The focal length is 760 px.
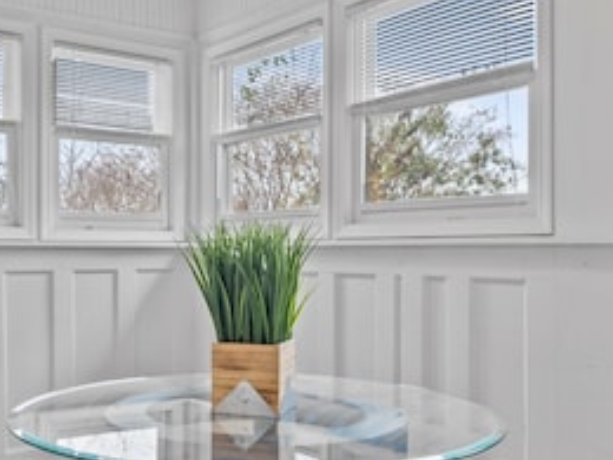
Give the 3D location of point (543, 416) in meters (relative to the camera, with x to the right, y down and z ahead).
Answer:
(0.80, 0.64, 2.62)

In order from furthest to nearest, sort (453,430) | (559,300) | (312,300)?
(312,300)
(559,300)
(453,430)

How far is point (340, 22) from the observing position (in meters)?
3.51

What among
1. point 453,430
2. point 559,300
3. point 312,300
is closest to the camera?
point 453,430

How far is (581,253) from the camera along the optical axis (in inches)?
99.9

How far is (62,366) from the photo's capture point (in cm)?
379

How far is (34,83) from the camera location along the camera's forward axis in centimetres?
380

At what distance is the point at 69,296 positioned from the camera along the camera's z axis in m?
3.84

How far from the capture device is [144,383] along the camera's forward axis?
6.67 ft

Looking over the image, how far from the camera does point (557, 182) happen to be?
261 centimetres

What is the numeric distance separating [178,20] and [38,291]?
5.67ft

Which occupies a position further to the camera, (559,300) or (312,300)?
(312,300)

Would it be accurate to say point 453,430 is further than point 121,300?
No

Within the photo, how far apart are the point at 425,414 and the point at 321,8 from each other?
239 centimetres

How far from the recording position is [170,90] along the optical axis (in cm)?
434

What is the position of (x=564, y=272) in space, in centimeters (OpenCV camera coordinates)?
(84, 15, 258)

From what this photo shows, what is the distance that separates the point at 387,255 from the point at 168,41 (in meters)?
1.97

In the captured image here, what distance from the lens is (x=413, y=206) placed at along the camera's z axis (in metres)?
3.21

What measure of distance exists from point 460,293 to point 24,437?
6.15ft

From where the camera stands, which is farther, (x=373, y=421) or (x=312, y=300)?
(x=312, y=300)

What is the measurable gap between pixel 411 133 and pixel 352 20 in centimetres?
61

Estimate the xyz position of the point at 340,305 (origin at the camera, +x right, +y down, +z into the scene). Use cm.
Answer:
(15, 34, 342)

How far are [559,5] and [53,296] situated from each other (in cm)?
265
